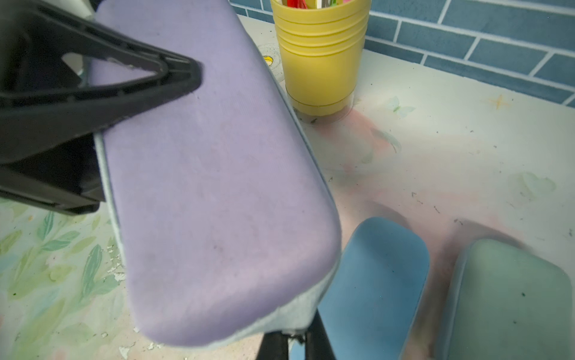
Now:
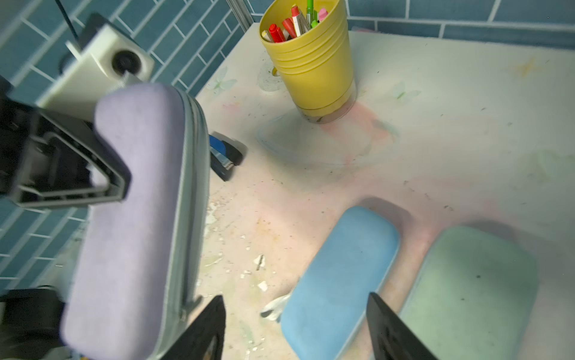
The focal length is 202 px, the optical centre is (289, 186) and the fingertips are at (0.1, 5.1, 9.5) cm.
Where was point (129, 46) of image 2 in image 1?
out of view
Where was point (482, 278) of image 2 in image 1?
[525, 294]
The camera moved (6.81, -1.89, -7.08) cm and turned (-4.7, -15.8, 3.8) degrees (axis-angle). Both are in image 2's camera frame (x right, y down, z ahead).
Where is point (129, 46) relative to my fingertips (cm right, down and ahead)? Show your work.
Match in image 1: out of view, so can't triangulate
Depth by eye ≈ 16.2 cm
Right of the camera ≈ -12.9 cm
Down from the camera ≈ -10.5 cm
Offset = (right, down, depth) − fingertips = (-12.9, -10.5, 16.2) − (0.1, 5.1, 9.5) = (-13.0, -15.6, 6.7) cm
Would closing now pinch that exact spot? no
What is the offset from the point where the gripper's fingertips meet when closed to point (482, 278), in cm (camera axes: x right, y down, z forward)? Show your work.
Match in image 1: (525, 294)
Lens distortion: small
Corrected for the turn = (525, 294) rotated by (4.7, 15.8, -3.8) degrees = (716, 299)
Shift in x = 716 − 482 = 234 px
Pixels from centre = 716 − 289 = 427 px
Depth = (focal length × move right − pixels from centre × move ahead) / shift = (202 × 6.81 − 427 × (-7.08)) / 234 = (1375.62 − (-3023.16)) / 234 = 4398.78 / 234 = 18.8 cm
Right of the camera ≈ 18.0 cm
Down from the camera ≈ 7.9 cm
Offset = (right, down, depth) − fingertips = (18.0, 7.9, 18.8) − (0.1, 5.1, 9.5) = (17.9, 2.8, 9.3) cm
Would closing now pinch that exact spot? no
